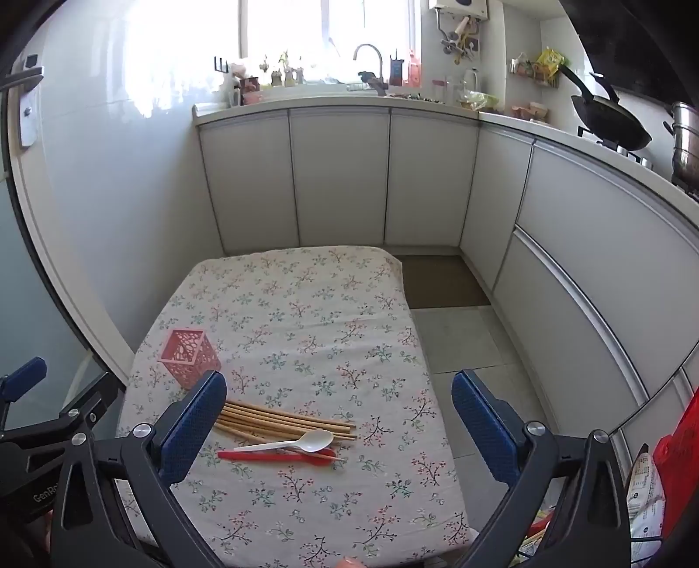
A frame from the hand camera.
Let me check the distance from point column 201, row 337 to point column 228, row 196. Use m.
Just about 0.909m.
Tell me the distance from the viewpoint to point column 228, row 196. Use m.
Roughly 1.094m from the viewpoint.
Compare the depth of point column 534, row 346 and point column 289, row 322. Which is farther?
Point column 534, row 346 sits farther back.
